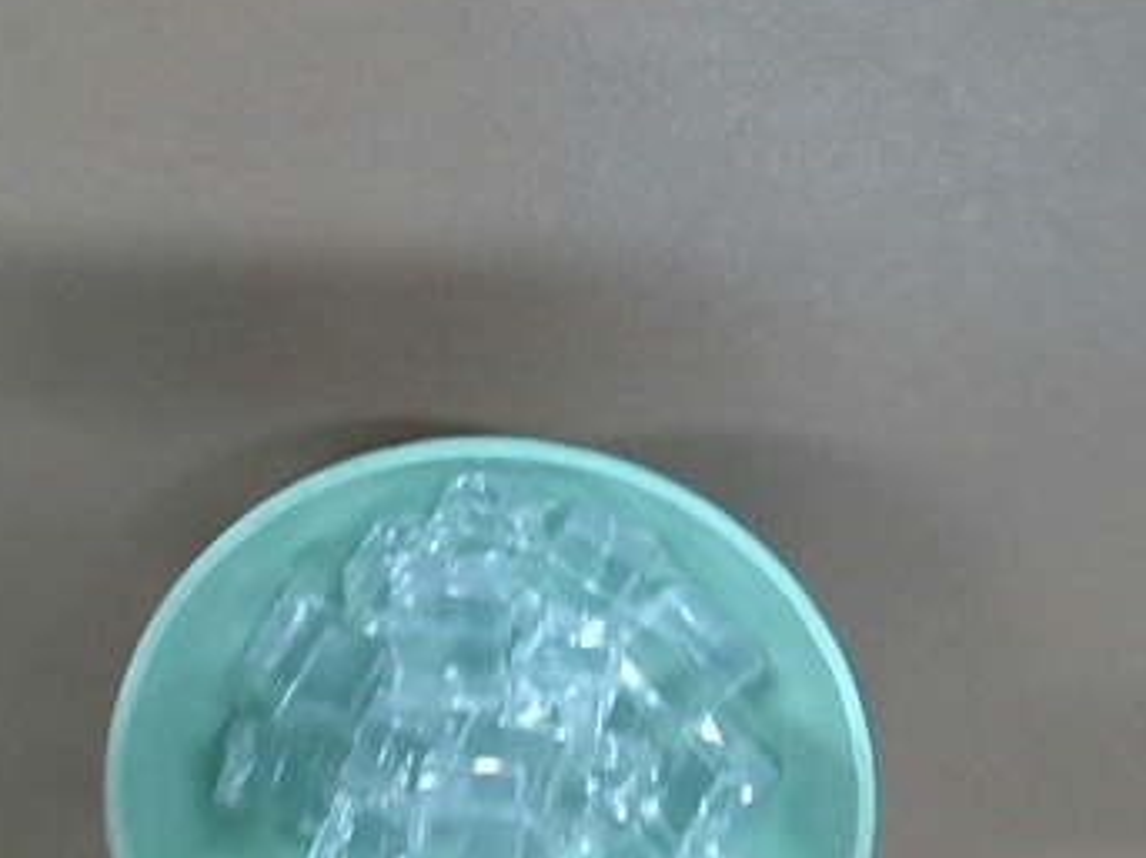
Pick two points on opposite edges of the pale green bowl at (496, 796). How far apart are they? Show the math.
True size: about 13.2 cm
Edges: (108, 796), (873, 796)
Apparent size = 873 - 108 = 765 px
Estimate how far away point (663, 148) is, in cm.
25.2
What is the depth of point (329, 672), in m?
0.242
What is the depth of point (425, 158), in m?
0.253
